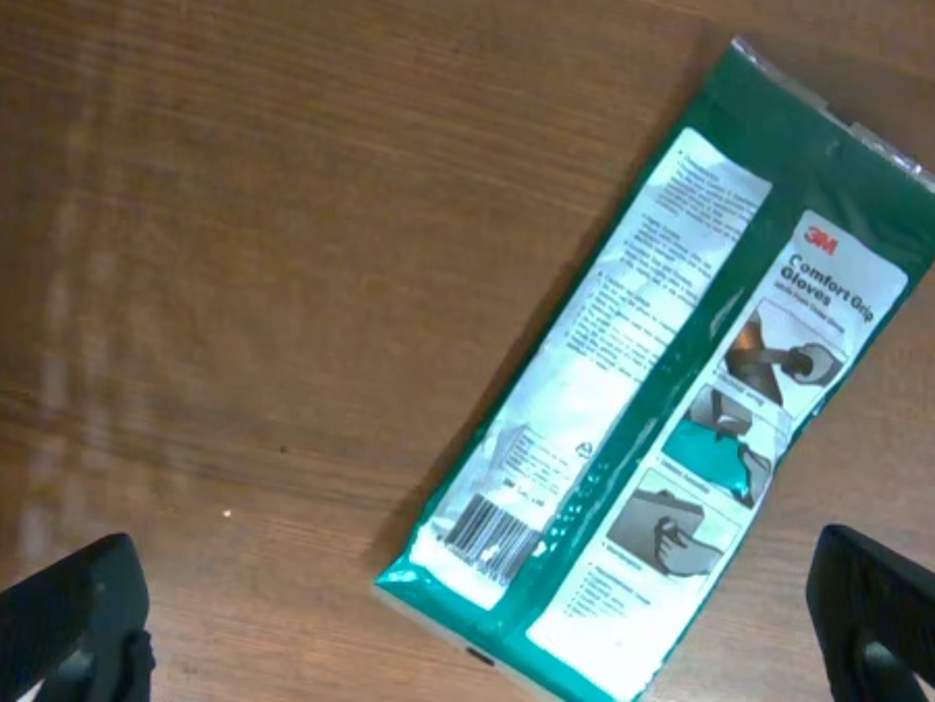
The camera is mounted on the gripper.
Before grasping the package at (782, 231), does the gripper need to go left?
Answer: no
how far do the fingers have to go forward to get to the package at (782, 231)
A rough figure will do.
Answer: approx. 9 inches
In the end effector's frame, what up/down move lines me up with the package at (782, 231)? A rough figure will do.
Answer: down by 1 inch
